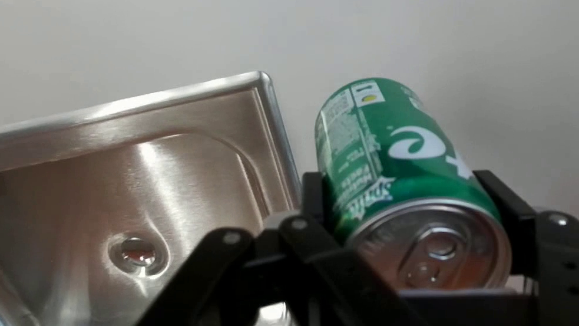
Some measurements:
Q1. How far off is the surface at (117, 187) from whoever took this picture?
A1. Approximately 48.2 centimetres.

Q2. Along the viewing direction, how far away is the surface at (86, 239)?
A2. Approximately 52.3 centimetres.

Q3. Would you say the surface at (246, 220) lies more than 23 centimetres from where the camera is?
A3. Yes.

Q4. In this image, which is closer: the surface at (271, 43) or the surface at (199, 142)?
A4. The surface at (271, 43).

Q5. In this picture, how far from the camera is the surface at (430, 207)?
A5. Approximately 12.6 centimetres.

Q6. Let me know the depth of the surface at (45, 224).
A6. Approximately 51.4 centimetres.

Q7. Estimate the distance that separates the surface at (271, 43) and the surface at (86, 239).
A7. Approximately 36.5 centimetres.

